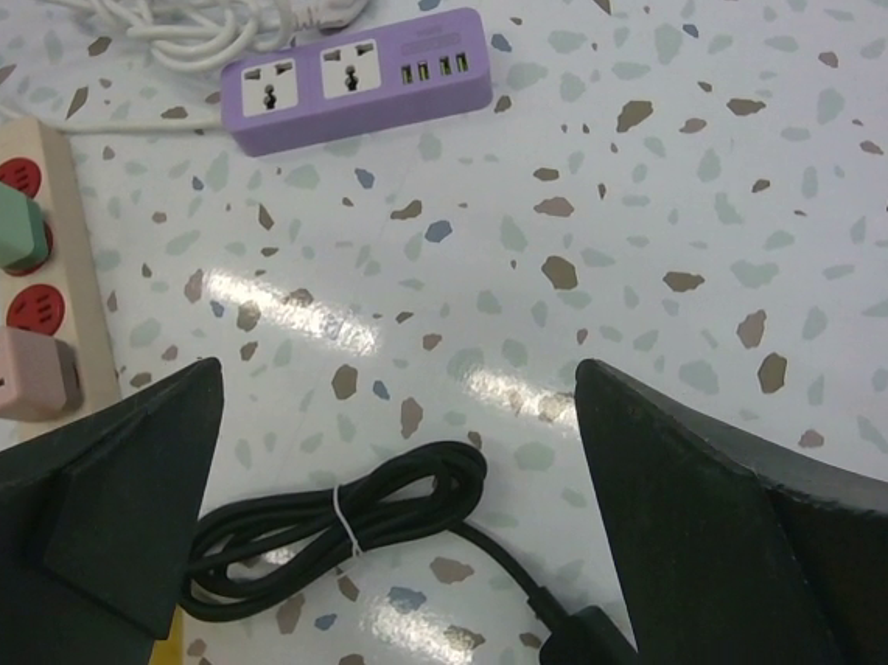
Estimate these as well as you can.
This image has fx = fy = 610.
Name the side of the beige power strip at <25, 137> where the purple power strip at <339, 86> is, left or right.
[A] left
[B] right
[B] right
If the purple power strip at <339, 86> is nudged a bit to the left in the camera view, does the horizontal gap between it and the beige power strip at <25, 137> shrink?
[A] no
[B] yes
[B] yes
